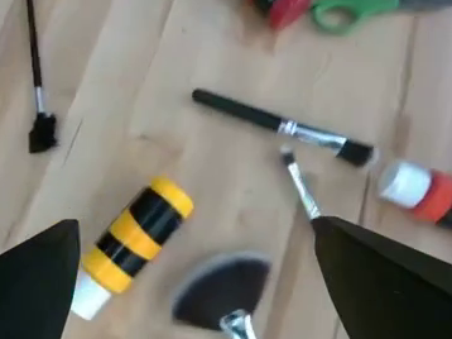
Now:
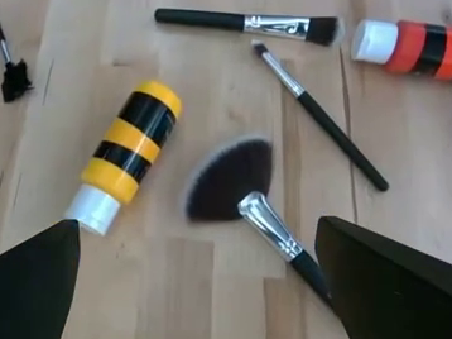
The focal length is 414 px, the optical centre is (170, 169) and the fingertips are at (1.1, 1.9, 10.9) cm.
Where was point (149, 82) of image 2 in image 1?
[164, 181]
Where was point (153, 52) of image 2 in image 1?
[181, 134]
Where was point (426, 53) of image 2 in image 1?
out of view
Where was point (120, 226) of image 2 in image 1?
[108, 309]
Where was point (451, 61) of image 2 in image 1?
out of view
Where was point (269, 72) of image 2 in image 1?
[290, 184]
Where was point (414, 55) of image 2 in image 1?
[440, 211]
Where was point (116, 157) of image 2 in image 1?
[116, 254]
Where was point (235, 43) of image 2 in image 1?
[266, 141]
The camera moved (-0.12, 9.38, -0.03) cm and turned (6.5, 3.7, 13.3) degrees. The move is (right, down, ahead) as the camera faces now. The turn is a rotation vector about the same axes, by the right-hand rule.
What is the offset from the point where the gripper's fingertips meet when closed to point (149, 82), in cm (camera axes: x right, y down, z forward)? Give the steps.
Same point in image 1: (164, 181)
Lens distortion: small
With the camera's turn undone = (164, 181) rotated by (-6.5, -3.7, -13.3) degrees = (146, 232)
Disparity in y = 232 - 82 = 150 px
Pixels from centre = 232 - 169 = 63 px
Depth = (focal length * move down - pixels from centre * move ahead) / disparity = (414 * 9.38 - 63 * (-0.03)) / 150 = (3883.32 - (-1.89)) / 150 = 3885.21 / 150 = 25.9 cm
Right of the camera = (x - centre x) * depth / focal length = (149 - 170) * 25.9 / 414 = -1.3 cm
Down from the camera = (y - centre y) * depth / focal length = (82 - 169) * 25.9 / 414 = -5.4 cm
From the fingertips = (right, down, depth) - fingertips = (-1.3, -5.4, 25.9) - (1.1, 1.9, 10.9) = (-2.4, -7.3, 15.0) cm
Would the fingertips close on that exact spot? no
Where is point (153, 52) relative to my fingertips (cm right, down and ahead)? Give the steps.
Same point in image 1: (181, 134)
Lens distortion: small
With the camera's turn undone = (181, 134) rotated by (-6.5, -3.7, -13.3) degrees = (152, 182)
Disparity in y = 182 - 52 = 130 px
Pixels from centre = 182 - 169 = 13 px
Depth = (focal length * move down - pixels from centre * move ahead) / disparity = (414 * 9.38 - 13 * (-0.03)) / 130 = (3883.32 - (-0.39)) / 130 = 3883.71 / 130 = 29.9 cm
Right of the camera = (x - centre x) * depth / focal length = (153 - 170) * 29.9 / 414 = -1.2 cm
Down from the camera = (y - centre y) * depth / focal length = (52 - 169) * 29.9 / 414 = -8.4 cm
From the fingertips = (right, down, depth) - fingertips = (-1.2, -8.4, 29.9) - (1.1, 1.9, 10.9) = (-2.3, -10.3, 19.0) cm
Would the fingertips close on that exact spot? no
